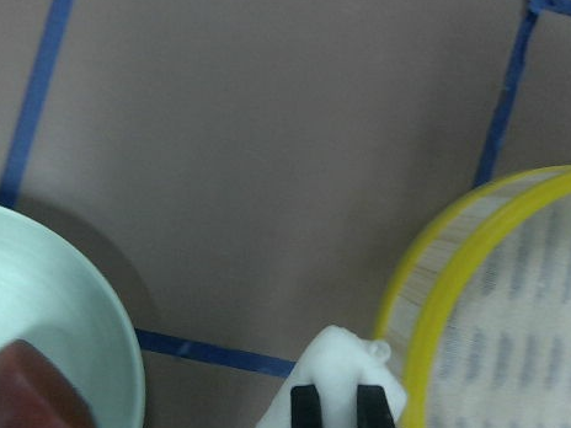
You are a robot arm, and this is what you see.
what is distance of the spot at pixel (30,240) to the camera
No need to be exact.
It's about 27 cm away.
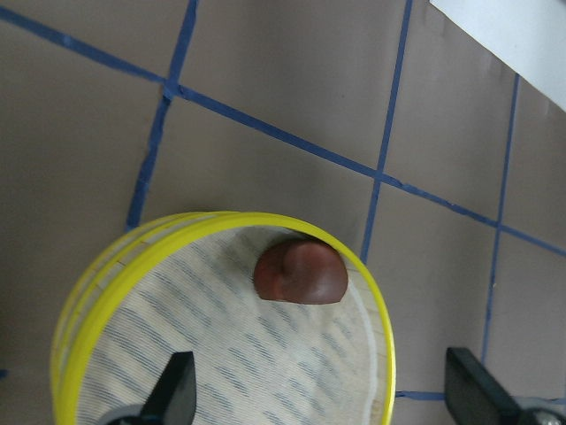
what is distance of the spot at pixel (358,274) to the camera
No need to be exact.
It's about 30 cm away.
